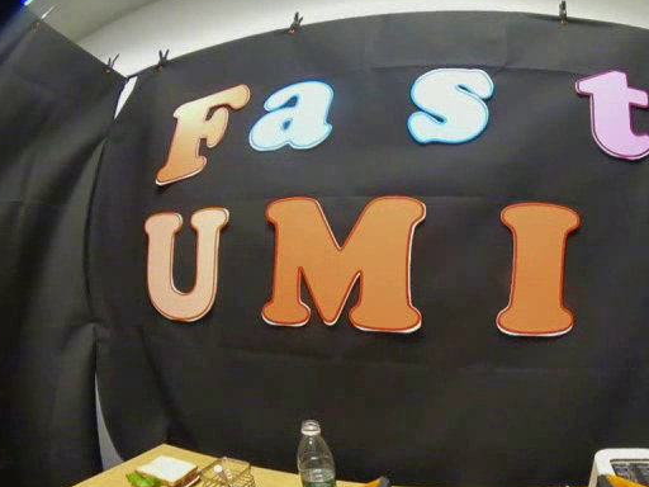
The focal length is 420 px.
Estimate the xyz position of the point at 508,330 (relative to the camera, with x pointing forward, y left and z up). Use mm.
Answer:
(813, -401, -216)

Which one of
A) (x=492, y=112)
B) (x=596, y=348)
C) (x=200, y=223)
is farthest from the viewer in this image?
(x=200, y=223)

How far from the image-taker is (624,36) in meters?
0.835

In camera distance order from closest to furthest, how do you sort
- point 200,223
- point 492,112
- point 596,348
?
point 596,348
point 492,112
point 200,223

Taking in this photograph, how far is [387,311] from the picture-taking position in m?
0.907

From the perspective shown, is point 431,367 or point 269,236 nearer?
point 431,367

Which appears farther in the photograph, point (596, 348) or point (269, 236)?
point (269, 236)

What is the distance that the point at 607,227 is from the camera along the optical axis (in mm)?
771

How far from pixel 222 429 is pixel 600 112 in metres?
1.382

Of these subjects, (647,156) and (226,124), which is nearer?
(647,156)

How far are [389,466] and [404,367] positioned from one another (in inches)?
11.49

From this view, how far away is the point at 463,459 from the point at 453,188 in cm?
72.5

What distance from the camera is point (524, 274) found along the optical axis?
32.41 inches

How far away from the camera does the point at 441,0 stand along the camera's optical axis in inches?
48.08

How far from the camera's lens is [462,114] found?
3.013ft

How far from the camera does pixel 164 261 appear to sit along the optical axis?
3.603ft

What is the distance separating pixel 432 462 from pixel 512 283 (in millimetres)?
523

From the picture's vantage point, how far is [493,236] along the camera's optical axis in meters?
0.859

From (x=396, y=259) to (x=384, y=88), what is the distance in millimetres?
514

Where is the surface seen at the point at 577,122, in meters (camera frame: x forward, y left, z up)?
(0.836, -0.582, 0.371)

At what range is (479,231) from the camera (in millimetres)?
870

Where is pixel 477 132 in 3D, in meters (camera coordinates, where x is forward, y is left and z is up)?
(0.900, -0.339, 0.310)

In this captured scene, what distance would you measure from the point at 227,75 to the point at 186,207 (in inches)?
19.39
